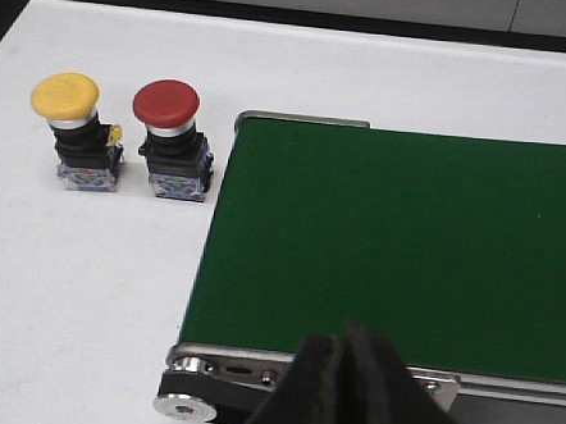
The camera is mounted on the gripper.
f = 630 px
Edge to edge, the red button at (x=167, y=104) spans 1.5 in.
The image puts the yellow button at (x=64, y=95) at a depth of 14.6 in.
